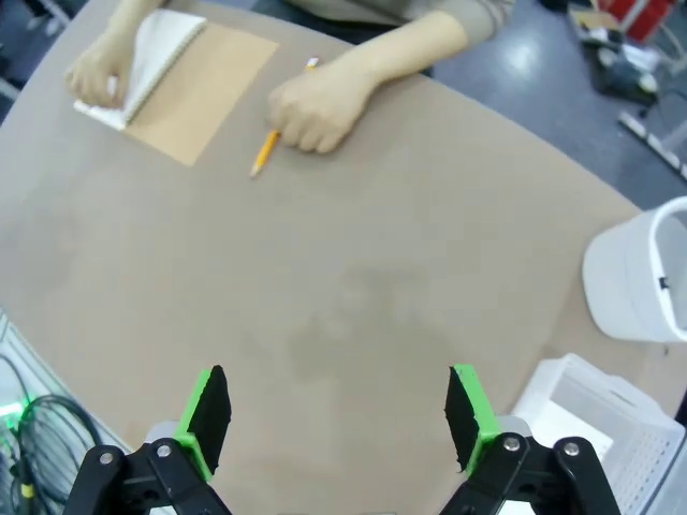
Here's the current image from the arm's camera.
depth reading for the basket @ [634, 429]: 36.4 centimetres
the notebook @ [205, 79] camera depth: 46.5 centimetres
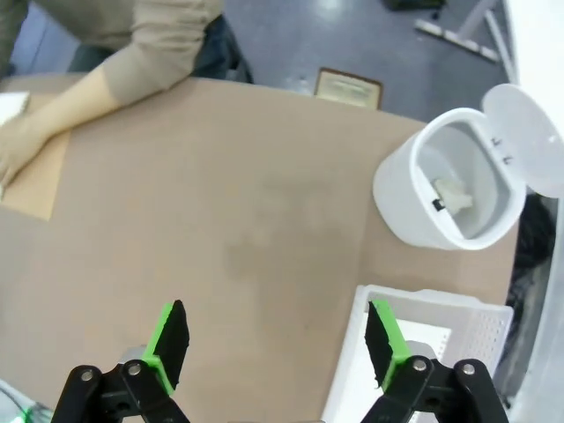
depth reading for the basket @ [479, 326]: 37.6 centimetres
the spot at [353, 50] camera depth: 134.5 centimetres
